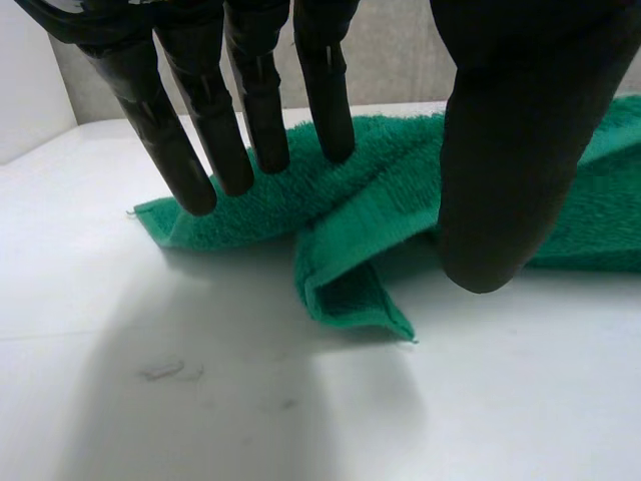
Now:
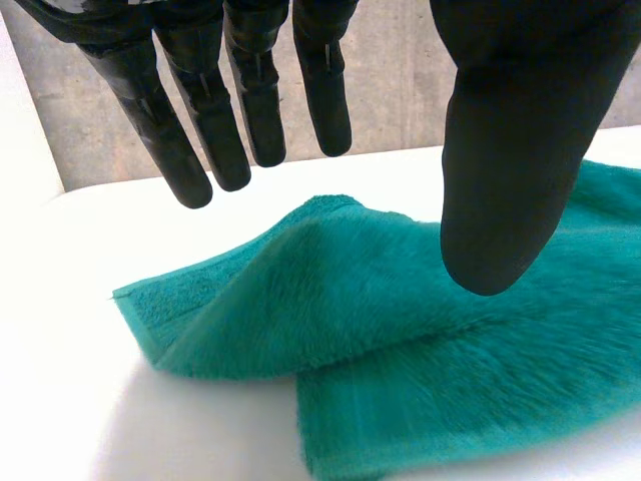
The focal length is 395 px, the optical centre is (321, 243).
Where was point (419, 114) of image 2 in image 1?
[430, 67]
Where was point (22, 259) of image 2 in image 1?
[43, 181]
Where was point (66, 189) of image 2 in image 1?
[79, 122]
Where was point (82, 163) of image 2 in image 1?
[94, 97]
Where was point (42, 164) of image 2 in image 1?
[56, 95]
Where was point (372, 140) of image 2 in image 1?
[381, 91]
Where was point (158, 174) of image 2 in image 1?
hidden
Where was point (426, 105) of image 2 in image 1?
[438, 58]
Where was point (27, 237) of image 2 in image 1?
[46, 163]
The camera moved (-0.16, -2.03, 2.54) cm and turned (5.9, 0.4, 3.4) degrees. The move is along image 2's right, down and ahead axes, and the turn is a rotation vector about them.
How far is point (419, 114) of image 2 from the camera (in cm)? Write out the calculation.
Match in image 1: (430, 67)
Lens distortion: small
With the camera's turn undone = (430, 67) rotated by (-5.9, -0.4, -3.4) degrees = (414, 108)
Disparity in y = 108 - 114 = -6 px, too small to triangulate
Estimated depth ≈ 66.5 cm
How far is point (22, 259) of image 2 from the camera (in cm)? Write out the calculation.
Match in image 1: (43, 181)
Lens distortion: small
With the camera's turn undone = (43, 181) rotated by (-5.9, -0.4, -3.4) degrees = (39, 238)
Disparity in y = 238 - 259 = -21 px
Pixels from centre = 238 - 243 = -5 px
Depth = (focal length · move down - pixels from centre · move ahead) / disparity = (395 · (-2.03) - (-5) · 2.54) / (-21) = (-801.85 - (-12.7)) / (-21) = -789.15 / (-21) = 37.6 cm
